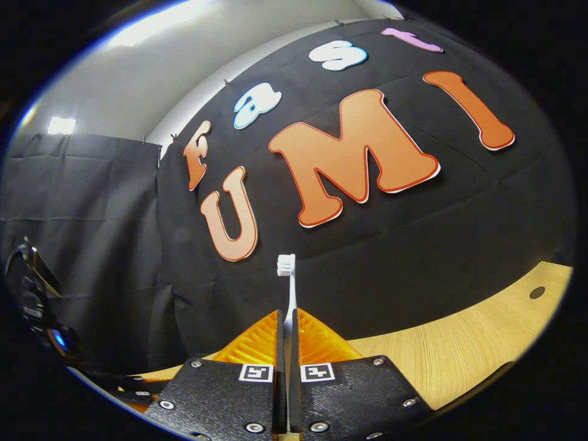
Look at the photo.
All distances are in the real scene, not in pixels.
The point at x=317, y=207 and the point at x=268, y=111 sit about 394 mm from each other.
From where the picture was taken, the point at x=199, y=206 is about 726 mm away.
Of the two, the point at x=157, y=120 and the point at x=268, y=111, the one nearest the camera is the point at x=268, y=111.
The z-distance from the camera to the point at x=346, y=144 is 401 mm.
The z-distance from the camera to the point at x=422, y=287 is 326 mm.
